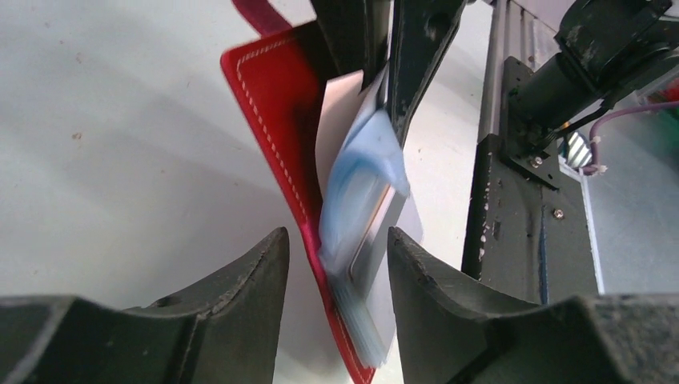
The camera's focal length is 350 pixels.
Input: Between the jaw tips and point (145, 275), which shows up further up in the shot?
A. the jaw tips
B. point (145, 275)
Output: A
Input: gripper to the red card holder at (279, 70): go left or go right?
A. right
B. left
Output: B
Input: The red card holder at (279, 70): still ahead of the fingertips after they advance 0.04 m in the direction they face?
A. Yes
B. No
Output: B
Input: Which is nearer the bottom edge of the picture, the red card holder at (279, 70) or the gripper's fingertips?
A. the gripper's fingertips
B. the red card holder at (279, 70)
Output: A
